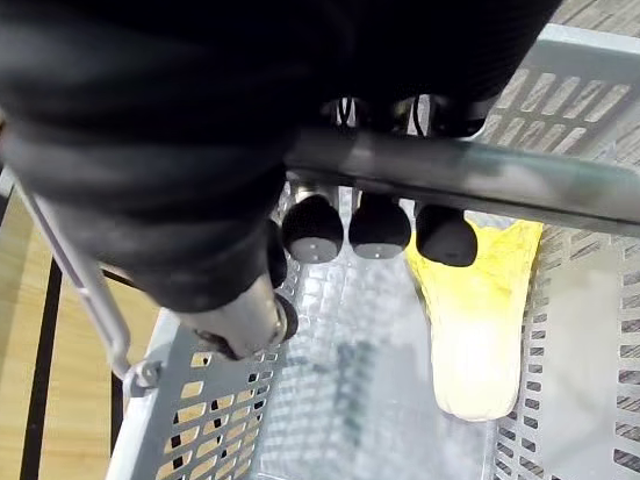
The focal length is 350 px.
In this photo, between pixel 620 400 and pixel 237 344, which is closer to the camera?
pixel 237 344

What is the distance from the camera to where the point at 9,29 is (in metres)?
0.04

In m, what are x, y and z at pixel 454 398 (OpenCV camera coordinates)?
(0.106, 0.124, 0.270)

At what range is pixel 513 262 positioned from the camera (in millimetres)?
277

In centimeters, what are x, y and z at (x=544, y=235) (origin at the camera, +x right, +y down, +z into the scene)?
(17.1, -0.3, 27.4)

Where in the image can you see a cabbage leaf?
(475, 322)

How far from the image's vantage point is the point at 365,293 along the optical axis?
32.9cm

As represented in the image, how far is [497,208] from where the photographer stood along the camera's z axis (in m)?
0.09

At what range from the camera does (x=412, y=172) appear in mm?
86

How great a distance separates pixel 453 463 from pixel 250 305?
29.1 centimetres

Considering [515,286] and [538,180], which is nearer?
[538,180]

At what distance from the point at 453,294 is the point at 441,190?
0.727 feet

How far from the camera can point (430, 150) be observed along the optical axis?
3.32 inches

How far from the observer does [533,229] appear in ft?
0.90

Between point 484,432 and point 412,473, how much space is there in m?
0.07

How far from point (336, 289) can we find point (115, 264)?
0.28m

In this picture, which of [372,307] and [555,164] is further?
[372,307]

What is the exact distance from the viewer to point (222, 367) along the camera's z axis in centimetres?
21.0
